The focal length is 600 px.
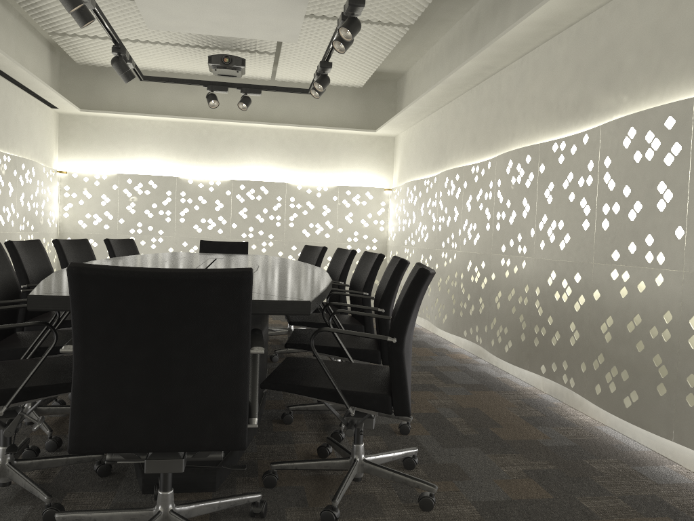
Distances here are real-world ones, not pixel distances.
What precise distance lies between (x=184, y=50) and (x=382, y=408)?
476 centimetres

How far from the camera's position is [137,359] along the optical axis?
4.62 ft

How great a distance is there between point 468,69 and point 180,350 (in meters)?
3.37

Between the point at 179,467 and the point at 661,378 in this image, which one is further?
the point at 661,378

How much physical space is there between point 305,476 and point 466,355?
253 centimetres

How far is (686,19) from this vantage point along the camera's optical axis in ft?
7.85

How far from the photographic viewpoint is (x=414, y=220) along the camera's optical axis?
5.89 meters

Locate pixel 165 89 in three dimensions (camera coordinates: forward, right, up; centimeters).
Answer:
(660, -199, 187)

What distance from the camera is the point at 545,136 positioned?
3.49 metres

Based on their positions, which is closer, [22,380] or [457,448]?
[22,380]

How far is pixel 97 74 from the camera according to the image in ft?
21.2

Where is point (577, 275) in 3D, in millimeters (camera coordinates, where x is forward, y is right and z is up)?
(3116, 1193, -79)

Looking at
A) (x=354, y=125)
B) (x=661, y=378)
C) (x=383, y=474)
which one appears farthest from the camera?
(x=354, y=125)

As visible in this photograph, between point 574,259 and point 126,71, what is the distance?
10.5 ft

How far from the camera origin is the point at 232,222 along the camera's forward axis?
6653 mm

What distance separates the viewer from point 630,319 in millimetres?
2577

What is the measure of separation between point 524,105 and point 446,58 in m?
1.72

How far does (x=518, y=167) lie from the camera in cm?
383

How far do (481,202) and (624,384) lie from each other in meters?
1.93

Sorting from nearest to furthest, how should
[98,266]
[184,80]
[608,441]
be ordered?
1. [98,266]
2. [608,441]
3. [184,80]

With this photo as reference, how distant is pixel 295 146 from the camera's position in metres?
6.87

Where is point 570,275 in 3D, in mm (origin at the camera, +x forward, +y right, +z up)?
(3017, 1125, -77)
